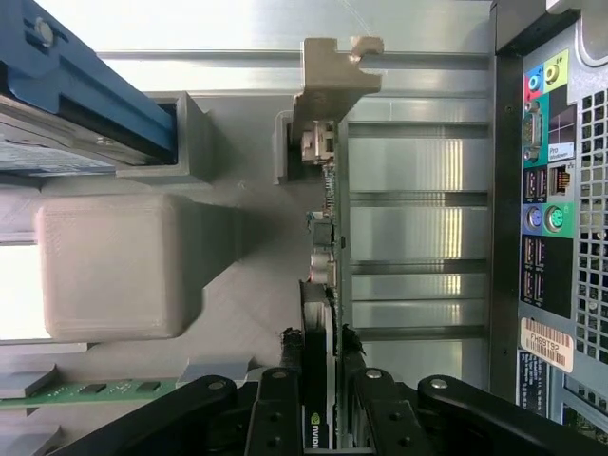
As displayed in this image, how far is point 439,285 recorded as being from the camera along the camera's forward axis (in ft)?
0.72

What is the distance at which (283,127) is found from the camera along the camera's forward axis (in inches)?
6.74

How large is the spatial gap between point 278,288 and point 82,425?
13.7 centimetres

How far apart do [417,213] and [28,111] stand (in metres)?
0.19

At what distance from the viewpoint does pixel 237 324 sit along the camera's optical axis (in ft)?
0.70

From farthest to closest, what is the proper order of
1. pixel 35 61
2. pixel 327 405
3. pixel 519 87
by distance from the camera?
pixel 519 87 → pixel 327 405 → pixel 35 61

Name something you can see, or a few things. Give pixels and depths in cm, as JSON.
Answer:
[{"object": "gpu", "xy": [325, 229], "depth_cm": 15.0}]

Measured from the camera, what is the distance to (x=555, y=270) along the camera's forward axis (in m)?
0.18

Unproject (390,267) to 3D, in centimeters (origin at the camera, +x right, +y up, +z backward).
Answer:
(5.2, -2.1, -22.0)

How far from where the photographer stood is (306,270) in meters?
0.21

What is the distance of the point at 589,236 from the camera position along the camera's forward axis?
0.16m

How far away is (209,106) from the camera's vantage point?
20.7 centimetres

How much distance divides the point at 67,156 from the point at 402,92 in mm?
172

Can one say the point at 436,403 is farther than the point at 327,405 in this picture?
No

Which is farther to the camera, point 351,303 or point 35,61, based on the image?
point 351,303

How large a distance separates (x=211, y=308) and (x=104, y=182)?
0.09m

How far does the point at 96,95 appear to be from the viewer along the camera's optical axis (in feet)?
0.34

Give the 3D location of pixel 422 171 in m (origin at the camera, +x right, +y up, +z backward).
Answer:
(0.069, 0.035, -0.217)
